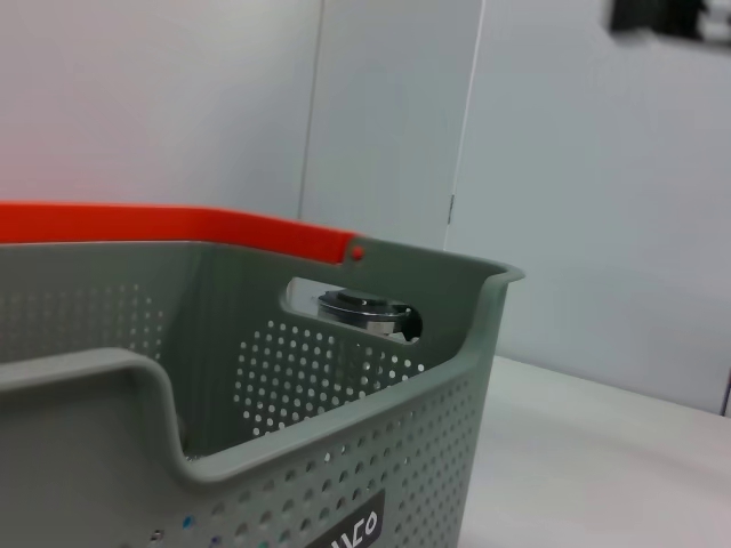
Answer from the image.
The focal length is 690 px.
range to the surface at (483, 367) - 36.1 centimetres
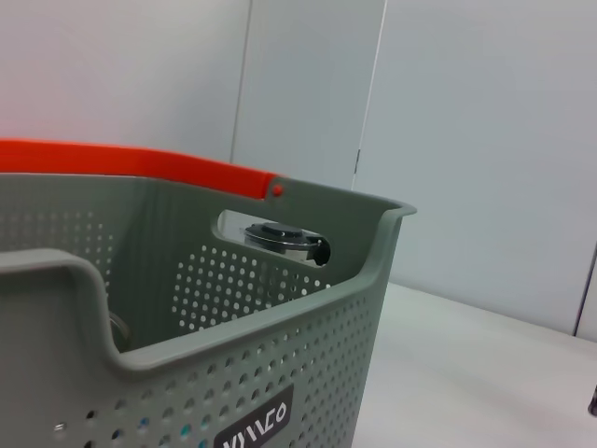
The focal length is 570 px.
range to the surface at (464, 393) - 55.5 centimetres
